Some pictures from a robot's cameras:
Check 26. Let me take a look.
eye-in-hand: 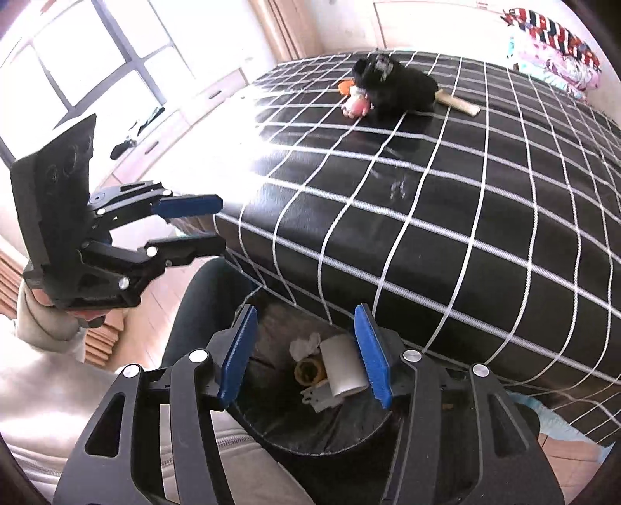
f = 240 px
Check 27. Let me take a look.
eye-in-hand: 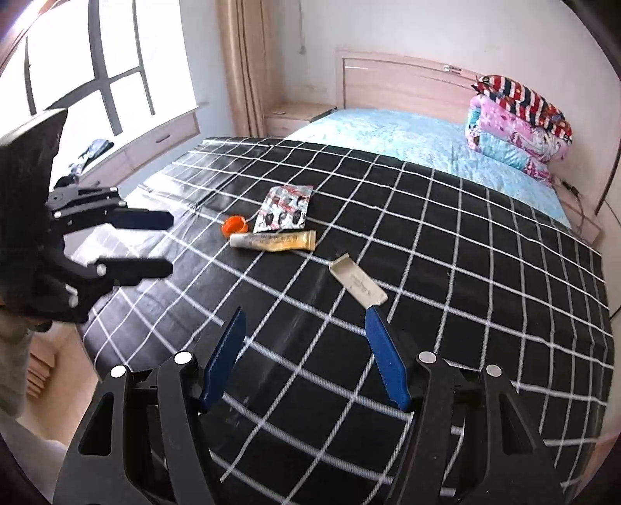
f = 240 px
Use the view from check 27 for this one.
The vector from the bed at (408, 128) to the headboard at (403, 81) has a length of 48.8 cm.
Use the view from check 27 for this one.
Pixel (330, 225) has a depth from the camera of 26.1 cm.
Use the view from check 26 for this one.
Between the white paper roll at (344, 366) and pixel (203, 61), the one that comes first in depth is the white paper roll at (344, 366).
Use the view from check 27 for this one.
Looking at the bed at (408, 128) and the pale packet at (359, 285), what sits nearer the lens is the pale packet.
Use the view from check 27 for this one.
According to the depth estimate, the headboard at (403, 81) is 126.5 cm from the camera.
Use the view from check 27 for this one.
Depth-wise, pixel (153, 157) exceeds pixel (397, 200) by 86.2 cm.
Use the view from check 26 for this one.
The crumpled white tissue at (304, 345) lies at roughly 37.9 cm from the camera.
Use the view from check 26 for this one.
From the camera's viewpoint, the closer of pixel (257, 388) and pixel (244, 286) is pixel (257, 388).
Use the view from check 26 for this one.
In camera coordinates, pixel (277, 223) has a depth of 20.8 cm.
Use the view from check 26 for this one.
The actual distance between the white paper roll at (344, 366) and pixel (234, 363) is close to 28.2 cm.
